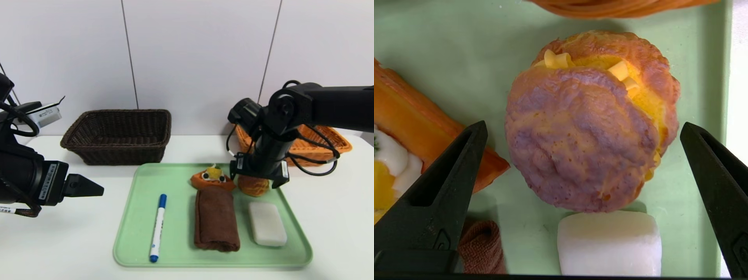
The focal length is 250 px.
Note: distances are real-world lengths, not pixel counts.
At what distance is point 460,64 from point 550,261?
0.486 feet

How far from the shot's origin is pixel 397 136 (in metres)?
0.106

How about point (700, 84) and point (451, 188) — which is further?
point (700, 84)

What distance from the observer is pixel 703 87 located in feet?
0.427

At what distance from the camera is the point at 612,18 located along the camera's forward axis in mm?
120

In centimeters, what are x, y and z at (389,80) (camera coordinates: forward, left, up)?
(11.3, 7.8, 2.7)

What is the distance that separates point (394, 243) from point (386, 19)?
117 mm

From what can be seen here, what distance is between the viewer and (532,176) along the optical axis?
8.9 centimetres

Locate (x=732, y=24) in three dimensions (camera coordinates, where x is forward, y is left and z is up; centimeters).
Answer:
(12.1, -8.3, 5.6)

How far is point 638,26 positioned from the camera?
121 mm

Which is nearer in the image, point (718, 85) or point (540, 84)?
point (540, 84)

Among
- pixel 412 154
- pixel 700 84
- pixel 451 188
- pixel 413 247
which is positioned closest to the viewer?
pixel 413 247

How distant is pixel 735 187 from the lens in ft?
0.253

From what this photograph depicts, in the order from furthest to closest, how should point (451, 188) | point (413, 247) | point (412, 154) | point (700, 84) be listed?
point (700, 84), point (412, 154), point (451, 188), point (413, 247)

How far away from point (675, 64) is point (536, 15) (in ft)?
0.239

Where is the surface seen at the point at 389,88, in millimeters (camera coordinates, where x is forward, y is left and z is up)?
(111, 76, 23)

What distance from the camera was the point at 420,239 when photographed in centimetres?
6.3

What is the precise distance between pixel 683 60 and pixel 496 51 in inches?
3.72

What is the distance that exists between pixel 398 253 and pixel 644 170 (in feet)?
0.248

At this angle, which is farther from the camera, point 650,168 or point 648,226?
point 648,226

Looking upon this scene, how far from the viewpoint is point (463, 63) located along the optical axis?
0.132 m

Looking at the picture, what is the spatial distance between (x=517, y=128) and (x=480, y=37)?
0.228 feet

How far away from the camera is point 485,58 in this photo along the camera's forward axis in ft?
0.429
